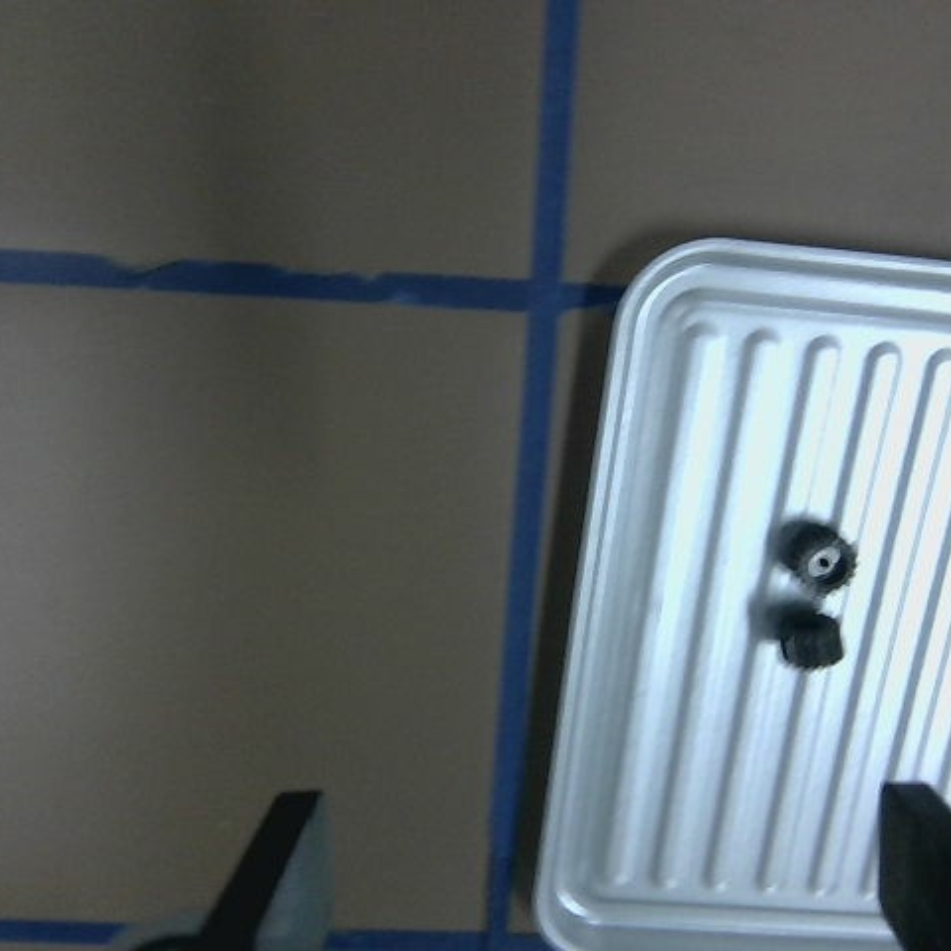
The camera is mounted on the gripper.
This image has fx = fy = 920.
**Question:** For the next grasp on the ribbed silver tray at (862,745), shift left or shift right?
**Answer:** Right.

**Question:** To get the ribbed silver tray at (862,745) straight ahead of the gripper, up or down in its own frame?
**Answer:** Down.

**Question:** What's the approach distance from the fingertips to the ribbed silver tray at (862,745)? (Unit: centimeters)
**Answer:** About 16.9 centimeters.

